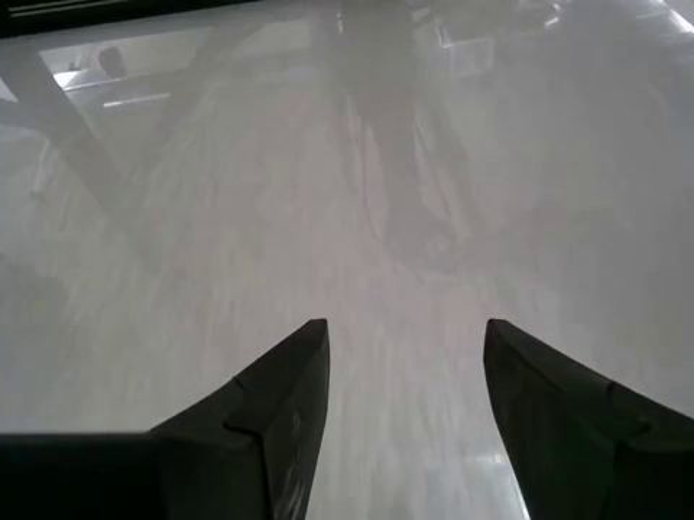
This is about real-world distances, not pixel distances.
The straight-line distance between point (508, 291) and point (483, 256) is 0.025m.
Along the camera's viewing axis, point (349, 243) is 0.268m out.
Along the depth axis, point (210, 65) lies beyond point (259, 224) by 0.114m.
